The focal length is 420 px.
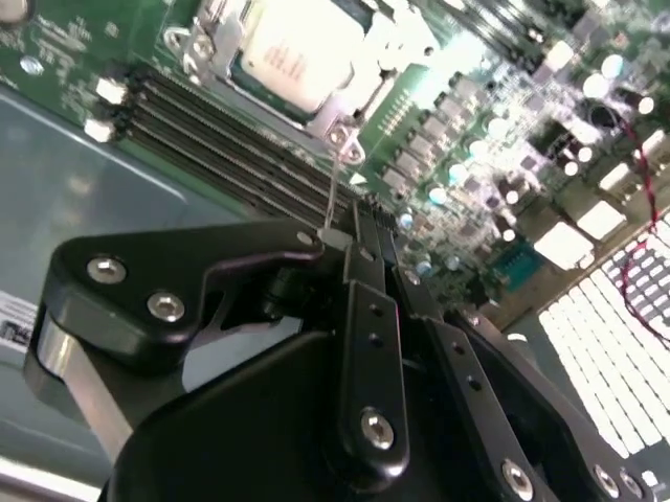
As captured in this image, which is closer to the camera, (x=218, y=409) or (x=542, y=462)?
(x=218, y=409)

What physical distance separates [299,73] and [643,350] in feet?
0.573

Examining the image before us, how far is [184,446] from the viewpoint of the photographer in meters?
0.057

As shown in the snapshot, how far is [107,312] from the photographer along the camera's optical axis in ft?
0.218

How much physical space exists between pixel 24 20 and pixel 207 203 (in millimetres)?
108

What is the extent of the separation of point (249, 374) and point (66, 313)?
0.105ft

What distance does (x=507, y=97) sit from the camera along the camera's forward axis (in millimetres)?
185

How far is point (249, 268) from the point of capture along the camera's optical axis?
0.316ft

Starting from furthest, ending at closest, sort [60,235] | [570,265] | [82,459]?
[570,265] > [60,235] > [82,459]

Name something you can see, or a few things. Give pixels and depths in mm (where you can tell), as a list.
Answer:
- thin wire locking lever (332, 187)
- cpu cover (337, 114): 187 mm

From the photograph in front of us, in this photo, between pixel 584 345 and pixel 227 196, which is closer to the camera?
pixel 584 345

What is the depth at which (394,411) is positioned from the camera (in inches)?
2.74

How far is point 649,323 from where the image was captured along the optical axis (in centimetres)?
15.7

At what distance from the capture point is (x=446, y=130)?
19.3 cm

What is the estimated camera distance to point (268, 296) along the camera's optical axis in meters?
0.108

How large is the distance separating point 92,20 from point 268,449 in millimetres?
195

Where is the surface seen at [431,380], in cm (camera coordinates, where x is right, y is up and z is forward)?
(2.1, -2.9, 8.9)

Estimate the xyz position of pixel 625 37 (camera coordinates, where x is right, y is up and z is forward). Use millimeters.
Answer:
(121, 88, 170)
